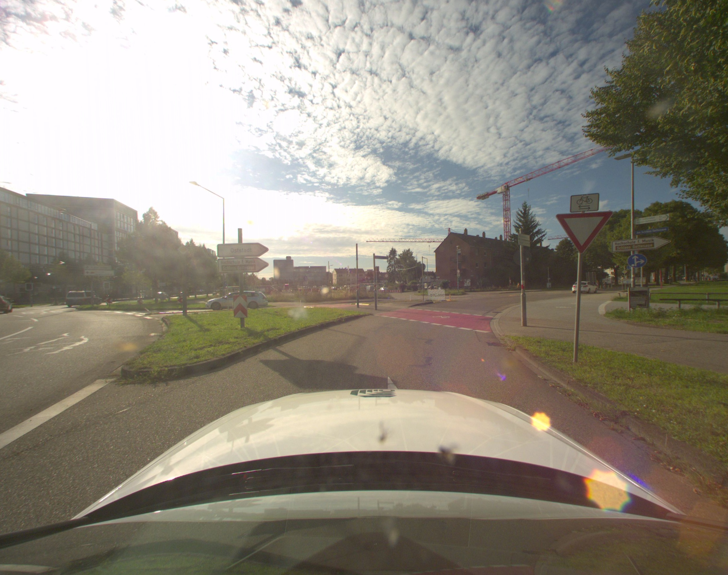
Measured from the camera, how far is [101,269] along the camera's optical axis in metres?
32.0

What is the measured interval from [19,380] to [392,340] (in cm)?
733

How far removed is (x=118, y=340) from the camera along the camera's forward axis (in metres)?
8.59

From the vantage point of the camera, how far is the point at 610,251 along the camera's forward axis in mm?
12256

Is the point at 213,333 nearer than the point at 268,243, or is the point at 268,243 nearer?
the point at 213,333

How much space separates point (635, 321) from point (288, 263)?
12.7m

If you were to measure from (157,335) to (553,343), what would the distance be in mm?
12183

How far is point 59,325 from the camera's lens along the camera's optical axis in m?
12.2

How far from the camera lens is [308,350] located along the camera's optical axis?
6579 millimetres

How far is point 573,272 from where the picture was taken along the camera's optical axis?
69844 millimetres

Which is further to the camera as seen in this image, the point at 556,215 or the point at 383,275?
the point at 383,275

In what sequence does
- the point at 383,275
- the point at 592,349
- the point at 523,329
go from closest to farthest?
the point at 592,349
the point at 523,329
the point at 383,275

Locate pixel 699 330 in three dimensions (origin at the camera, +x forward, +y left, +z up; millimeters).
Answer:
(7732, -9367, -1263)

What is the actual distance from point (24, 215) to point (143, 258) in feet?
246

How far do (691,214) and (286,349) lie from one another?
14.9m

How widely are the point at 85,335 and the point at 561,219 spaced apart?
14751mm

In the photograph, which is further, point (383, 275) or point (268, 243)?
point (383, 275)

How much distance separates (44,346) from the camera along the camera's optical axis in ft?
25.3

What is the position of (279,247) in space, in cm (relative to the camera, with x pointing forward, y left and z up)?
(935, 309, 129)

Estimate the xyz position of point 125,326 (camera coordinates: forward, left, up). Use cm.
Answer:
(1205, 1077, -177)

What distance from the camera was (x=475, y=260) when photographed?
194 feet

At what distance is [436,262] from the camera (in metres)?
65.3

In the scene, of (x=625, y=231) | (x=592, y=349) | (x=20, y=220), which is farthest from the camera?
(x=20, y=220)
